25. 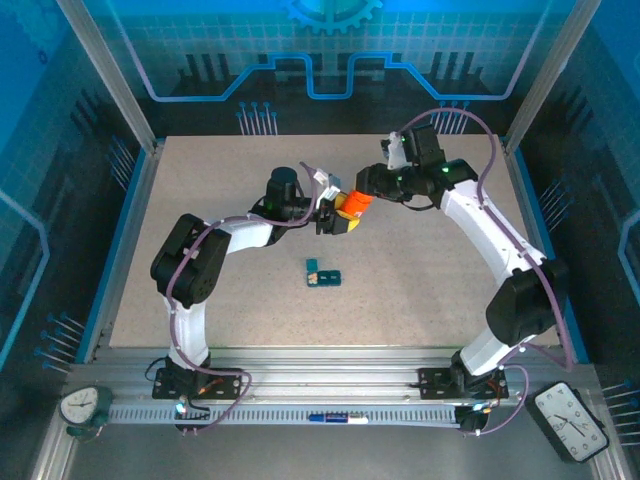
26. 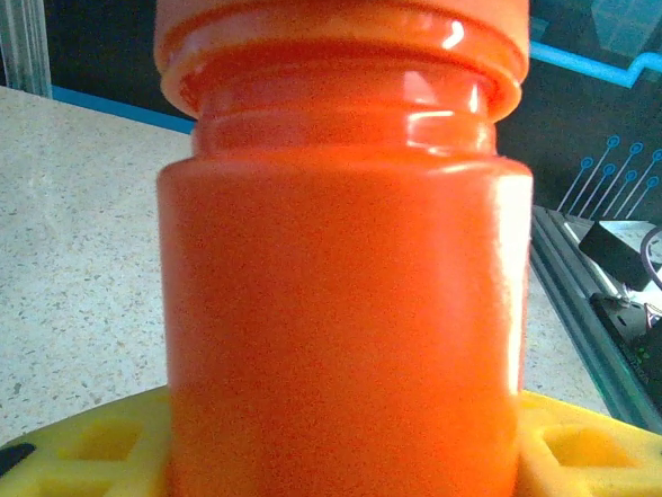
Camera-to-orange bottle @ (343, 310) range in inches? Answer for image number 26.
approximately 1.9 inches

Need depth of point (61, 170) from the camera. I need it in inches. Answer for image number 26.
approximately 17.2 inches

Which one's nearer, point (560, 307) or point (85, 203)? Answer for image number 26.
point (85, 203)

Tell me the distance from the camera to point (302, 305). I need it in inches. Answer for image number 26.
approximately 1.9 inches

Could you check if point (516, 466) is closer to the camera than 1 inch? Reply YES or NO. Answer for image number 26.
NO

